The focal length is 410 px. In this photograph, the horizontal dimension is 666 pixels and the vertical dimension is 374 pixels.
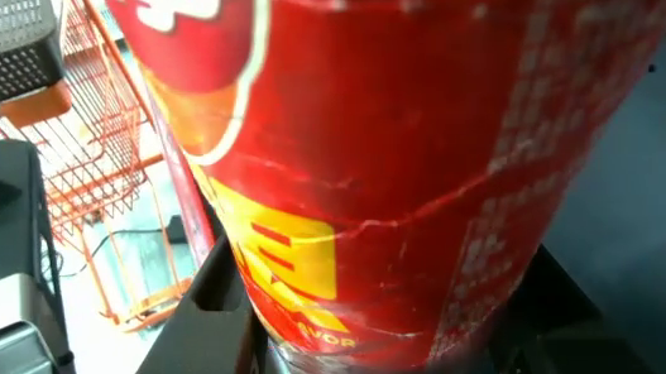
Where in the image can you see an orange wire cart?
[105,225]

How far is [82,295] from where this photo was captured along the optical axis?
1.156 m

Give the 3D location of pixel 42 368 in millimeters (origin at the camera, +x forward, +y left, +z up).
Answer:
(325, 229, -143)

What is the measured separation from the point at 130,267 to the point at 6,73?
2.562 ft

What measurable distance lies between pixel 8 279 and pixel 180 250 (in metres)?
0.900

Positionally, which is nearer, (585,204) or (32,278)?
(585,204)

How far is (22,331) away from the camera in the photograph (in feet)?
1.066

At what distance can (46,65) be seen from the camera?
0.577 meters

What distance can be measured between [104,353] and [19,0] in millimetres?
810

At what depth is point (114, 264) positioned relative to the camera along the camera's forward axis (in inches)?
47.90

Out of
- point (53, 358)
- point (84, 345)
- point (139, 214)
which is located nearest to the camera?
point (53, 358)

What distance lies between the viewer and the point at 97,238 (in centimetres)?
128.5

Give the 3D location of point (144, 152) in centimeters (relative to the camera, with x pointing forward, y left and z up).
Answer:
(107.1, 48.1, 8.8)

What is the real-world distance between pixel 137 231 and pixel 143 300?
11.30 inches

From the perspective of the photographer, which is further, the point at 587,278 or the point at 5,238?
the point at 5,238

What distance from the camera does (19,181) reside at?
42.8cm

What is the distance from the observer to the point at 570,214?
0.233 m

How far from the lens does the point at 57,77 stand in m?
0.597
